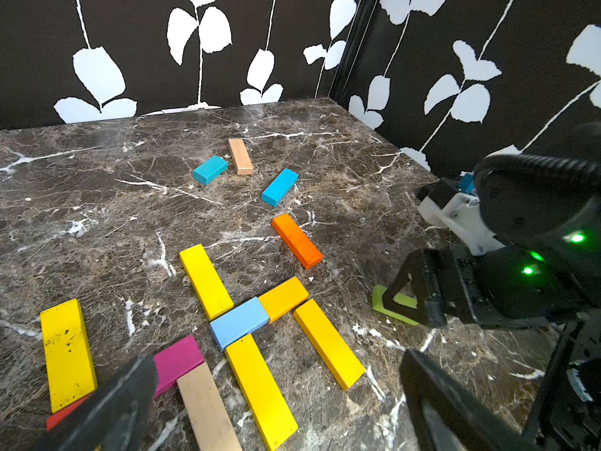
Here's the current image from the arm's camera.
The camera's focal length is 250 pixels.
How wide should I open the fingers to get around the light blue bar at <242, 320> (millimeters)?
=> 29 mm
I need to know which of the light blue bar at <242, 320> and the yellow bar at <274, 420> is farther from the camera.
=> the light blue bar
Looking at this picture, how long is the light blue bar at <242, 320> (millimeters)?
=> 60 mm
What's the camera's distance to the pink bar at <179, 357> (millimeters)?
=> 244 mm
